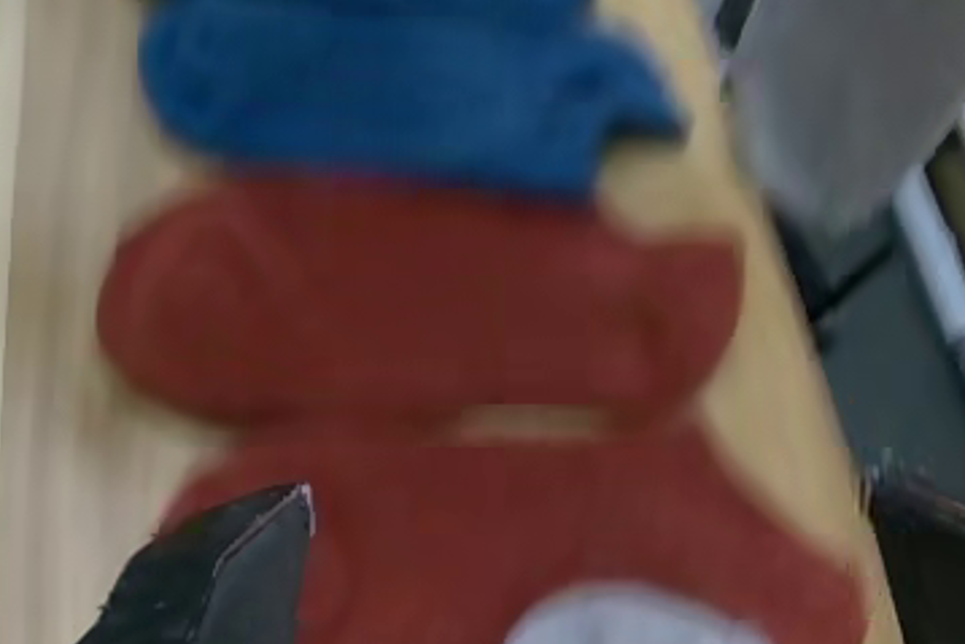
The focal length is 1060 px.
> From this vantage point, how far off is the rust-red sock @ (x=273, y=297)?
The rust-red sock @ (x=273, y=297) sits about 27.4 centimetres away.
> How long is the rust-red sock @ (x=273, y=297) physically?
Around 18.3 centimetres long.
